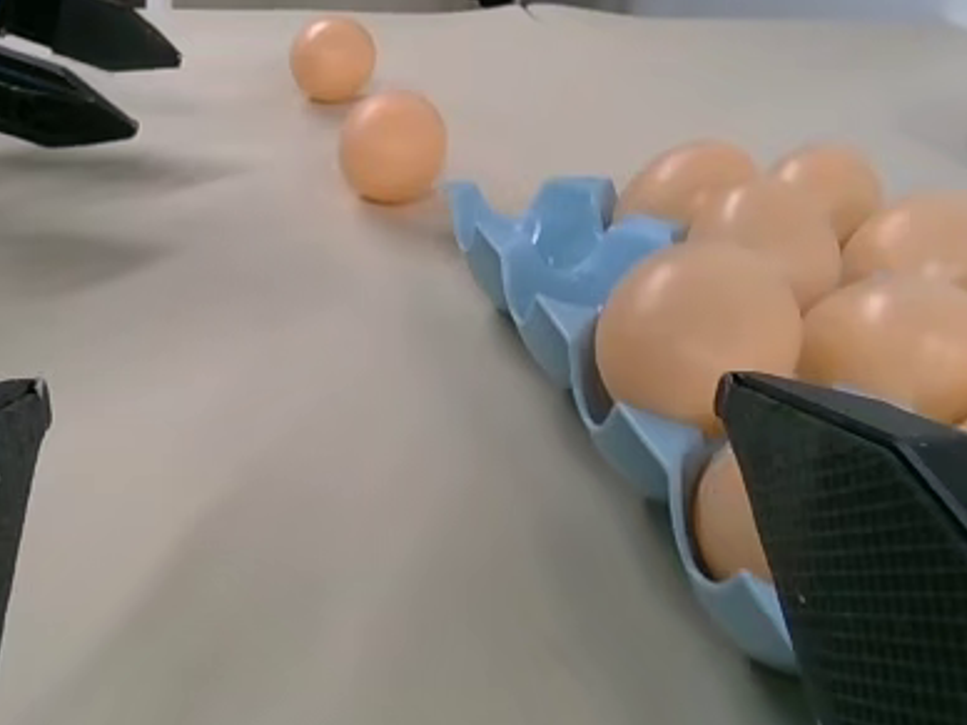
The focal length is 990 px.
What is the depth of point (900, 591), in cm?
7.2
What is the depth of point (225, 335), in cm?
28.1
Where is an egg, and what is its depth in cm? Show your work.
Location: (699, 310)
Opposite edges: (609, 301), (793, 362)
Size in the image = sqrt((793 - 609)^2 + (362 - 301)^2) = 194 px
Physical size: about 4.0 cm
Depth = focal length * physical size / size in the image = 990 * 4.0 / 194 = 20.4 cm
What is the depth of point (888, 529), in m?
0.07
